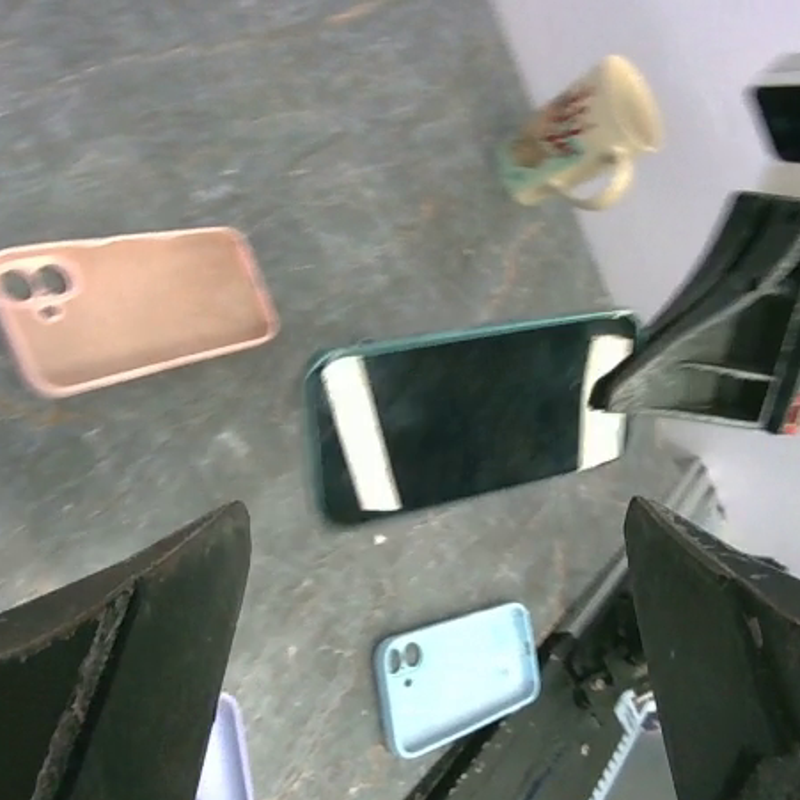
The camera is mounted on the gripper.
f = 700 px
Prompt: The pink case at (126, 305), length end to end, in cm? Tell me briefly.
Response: 15.3 cm.

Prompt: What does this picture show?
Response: It shows a robot workspace with phone cases, a mug and dark gripper parts over a grey surface.

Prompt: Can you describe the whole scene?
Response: Several phone cases in different colours lie on a grey, stone-like surface, along with a dark phone-shaped object that has two white strips across it. A cream mug with a coloured design stands near the edge of the surface. Dark gripper parts reach into view from the bottom corners and the right side.

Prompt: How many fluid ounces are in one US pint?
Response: 16 fluid ounces

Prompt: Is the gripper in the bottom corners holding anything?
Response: No, it looks empty

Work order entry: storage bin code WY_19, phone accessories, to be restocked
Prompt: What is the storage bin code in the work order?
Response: WY_19

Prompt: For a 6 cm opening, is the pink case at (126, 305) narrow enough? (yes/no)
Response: no

